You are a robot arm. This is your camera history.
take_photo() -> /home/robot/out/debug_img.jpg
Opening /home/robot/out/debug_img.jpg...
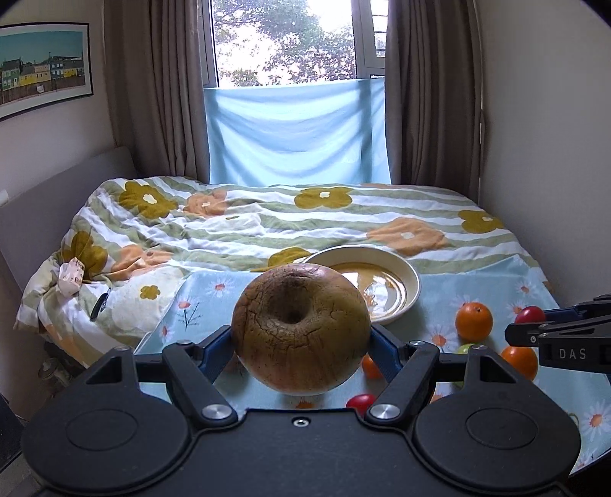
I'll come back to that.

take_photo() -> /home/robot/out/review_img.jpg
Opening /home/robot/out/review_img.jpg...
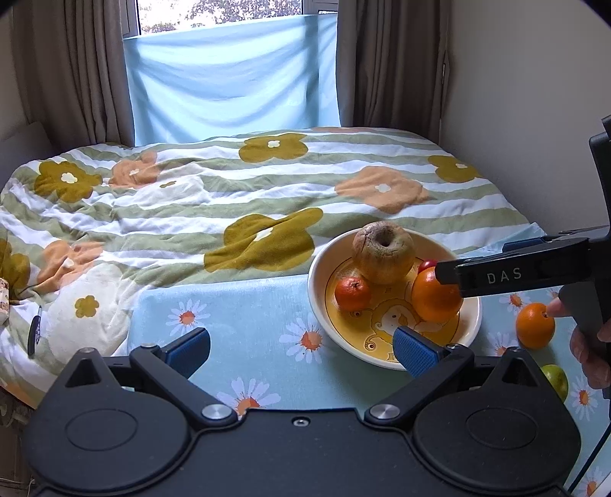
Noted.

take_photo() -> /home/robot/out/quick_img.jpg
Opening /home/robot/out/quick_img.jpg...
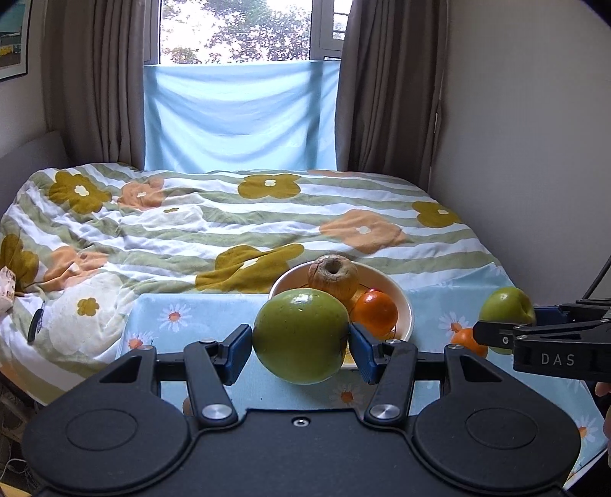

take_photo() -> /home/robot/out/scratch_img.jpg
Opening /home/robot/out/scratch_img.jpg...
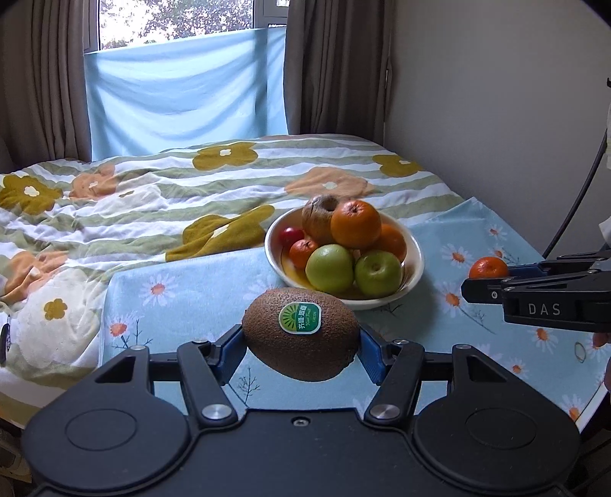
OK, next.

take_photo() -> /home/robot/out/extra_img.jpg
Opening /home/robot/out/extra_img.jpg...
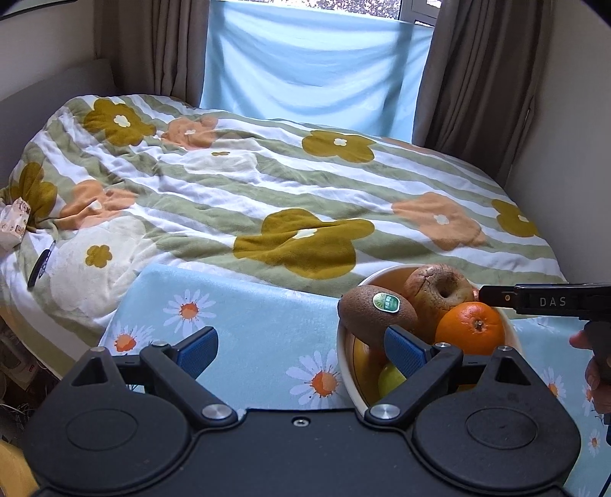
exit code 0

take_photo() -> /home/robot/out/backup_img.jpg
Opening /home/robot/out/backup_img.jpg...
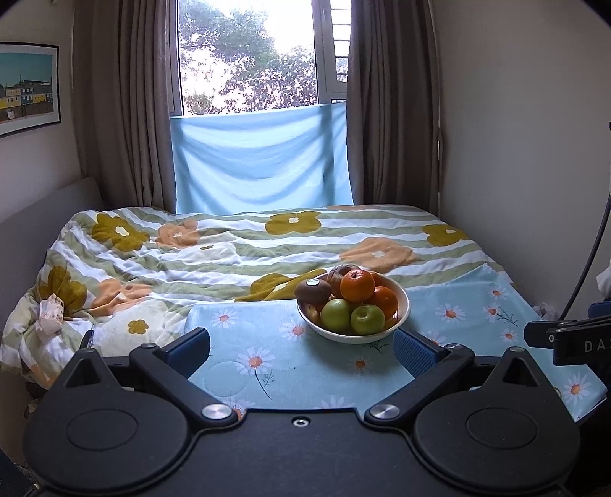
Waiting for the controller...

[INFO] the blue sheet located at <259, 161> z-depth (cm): 164.7
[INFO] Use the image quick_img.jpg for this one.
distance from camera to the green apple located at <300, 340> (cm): 13.2
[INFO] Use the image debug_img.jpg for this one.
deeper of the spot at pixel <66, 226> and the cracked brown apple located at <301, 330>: spot at pixel <66, 226>
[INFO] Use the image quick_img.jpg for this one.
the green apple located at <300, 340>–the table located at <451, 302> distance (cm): 39.3
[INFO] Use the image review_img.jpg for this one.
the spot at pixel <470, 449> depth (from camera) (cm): 4.3
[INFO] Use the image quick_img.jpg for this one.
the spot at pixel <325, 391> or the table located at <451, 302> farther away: table located at <451, 302>
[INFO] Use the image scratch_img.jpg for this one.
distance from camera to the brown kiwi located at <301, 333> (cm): 12.4
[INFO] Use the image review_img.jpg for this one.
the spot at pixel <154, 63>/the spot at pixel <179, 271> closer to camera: spot at pixel <179, 271>
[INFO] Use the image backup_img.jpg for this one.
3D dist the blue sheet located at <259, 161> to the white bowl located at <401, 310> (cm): 144.0
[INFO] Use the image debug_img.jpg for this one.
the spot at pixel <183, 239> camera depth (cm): 109.0
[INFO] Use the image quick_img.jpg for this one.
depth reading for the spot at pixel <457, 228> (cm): 93.2
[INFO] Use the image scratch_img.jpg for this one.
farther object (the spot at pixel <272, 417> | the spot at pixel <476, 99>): spot at pixel <476, 99>
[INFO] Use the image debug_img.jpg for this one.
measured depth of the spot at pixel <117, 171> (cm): 135.8
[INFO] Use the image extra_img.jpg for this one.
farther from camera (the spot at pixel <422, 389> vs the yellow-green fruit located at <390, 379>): yellow-green fruit located at <390, 379>
